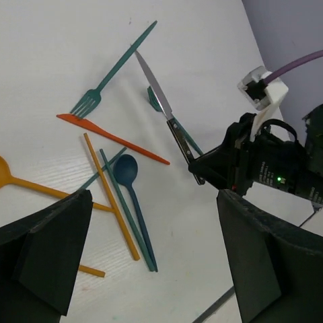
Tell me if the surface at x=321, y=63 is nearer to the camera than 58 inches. Yes.
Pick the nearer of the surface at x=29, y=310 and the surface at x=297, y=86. The surface at x=29, y=310.
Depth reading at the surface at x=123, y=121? Approximately 15.9 inches.
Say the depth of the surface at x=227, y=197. Approximately 5.1 inches.
